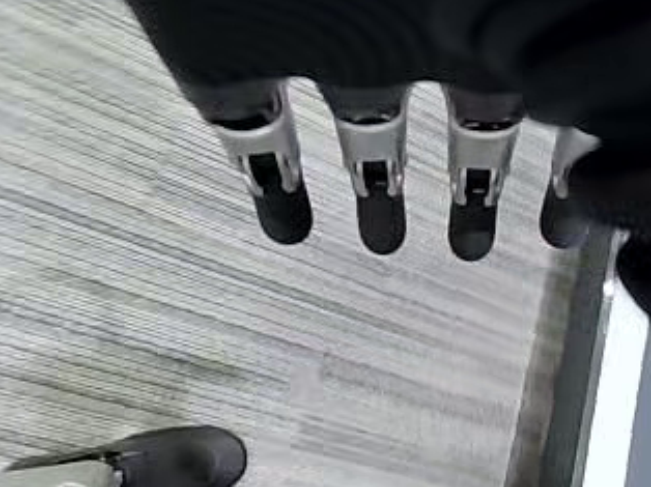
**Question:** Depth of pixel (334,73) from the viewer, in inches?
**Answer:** 3.9 in

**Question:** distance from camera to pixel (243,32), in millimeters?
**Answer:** 92 mm

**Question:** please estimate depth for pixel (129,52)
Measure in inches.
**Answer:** 27.1 in

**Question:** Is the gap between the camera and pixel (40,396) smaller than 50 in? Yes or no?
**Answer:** yes

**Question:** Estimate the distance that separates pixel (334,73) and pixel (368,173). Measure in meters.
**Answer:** 0.084 m

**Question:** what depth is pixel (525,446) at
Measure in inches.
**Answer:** 26.6 in

